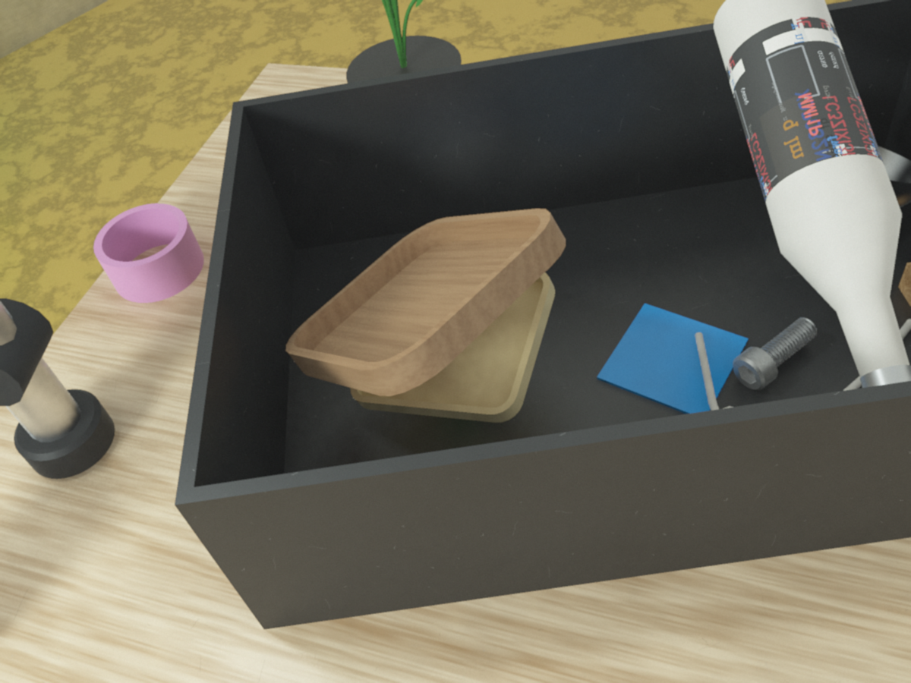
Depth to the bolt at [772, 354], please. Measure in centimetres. Approx. 67.4 cm.
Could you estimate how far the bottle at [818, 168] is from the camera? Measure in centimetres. Approx. 55.1 cm.
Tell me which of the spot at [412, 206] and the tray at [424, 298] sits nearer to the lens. The tray at [424, 298].
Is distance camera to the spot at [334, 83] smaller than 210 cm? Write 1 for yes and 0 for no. 1
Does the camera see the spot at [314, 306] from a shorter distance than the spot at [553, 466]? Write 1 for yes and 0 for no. 0
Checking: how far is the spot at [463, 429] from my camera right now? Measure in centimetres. Approx. 69.4 cm.
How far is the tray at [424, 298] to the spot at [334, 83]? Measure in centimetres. Approx. 53.6 cm.
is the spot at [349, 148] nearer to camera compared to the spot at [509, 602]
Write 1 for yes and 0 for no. 0
